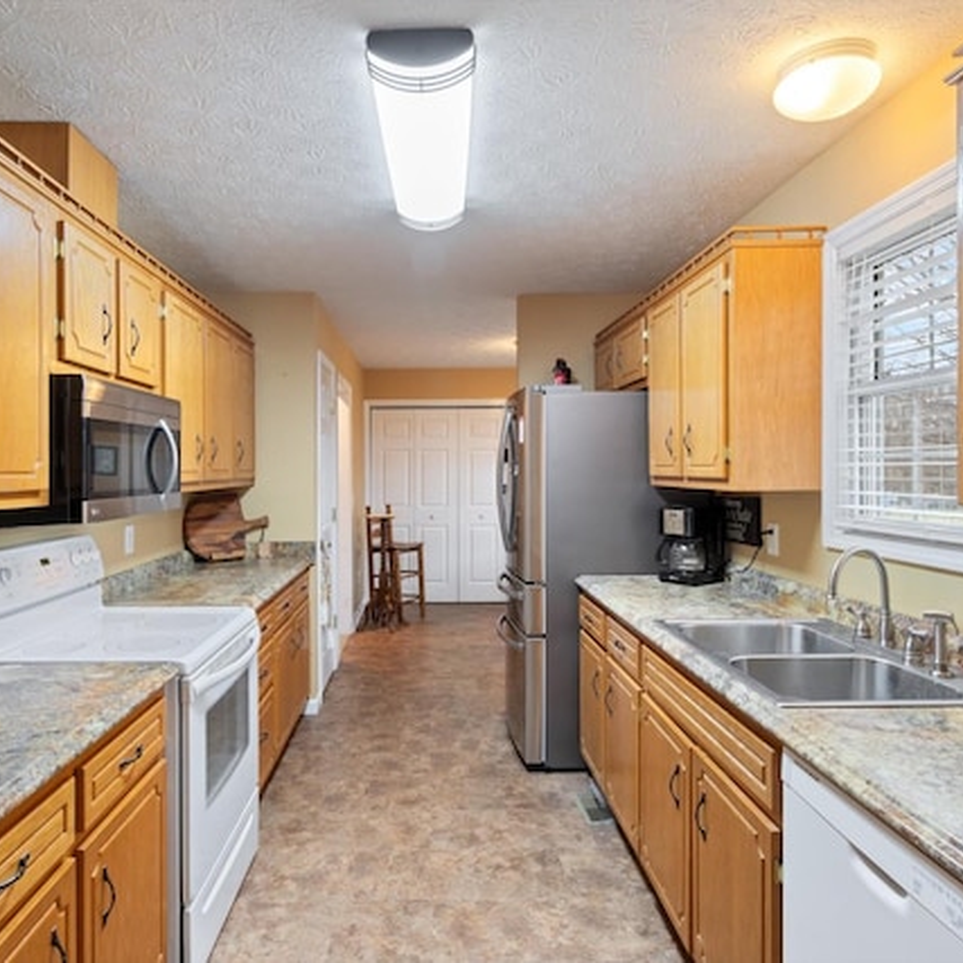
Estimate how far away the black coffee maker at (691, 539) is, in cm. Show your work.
Opposite edges: (691, 493), (691, 585)
Actual size ≈ 38.7 cm
Size in pixels = 585 − 493 = 92 px
Focal length ≈ 670 px
Distance = focal length × actual size / size in pixels = 670 × 38.7 / 92 = 281.8 cm
